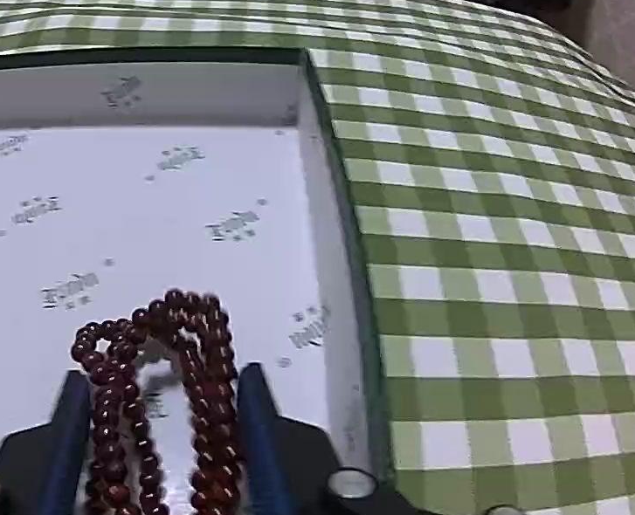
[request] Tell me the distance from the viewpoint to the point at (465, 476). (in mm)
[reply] Approx. 136mm
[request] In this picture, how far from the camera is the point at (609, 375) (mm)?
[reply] Approx. 165mm
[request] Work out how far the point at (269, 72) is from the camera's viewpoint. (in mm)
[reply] Approx. 209mm
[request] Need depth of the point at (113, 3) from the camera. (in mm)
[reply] Approx. 352mm
